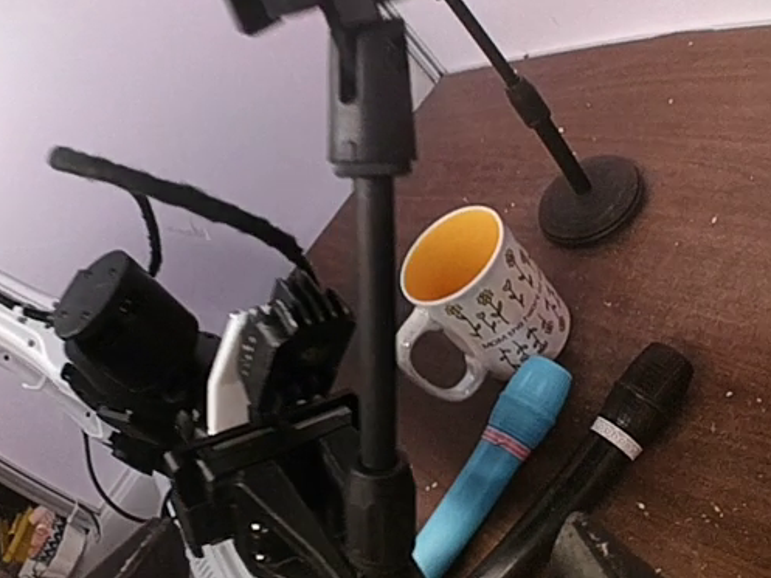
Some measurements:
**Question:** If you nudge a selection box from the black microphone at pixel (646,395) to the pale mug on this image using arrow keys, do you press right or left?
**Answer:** left

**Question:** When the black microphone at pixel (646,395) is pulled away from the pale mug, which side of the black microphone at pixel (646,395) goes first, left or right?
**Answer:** right

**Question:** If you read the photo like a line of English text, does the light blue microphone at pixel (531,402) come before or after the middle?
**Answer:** after

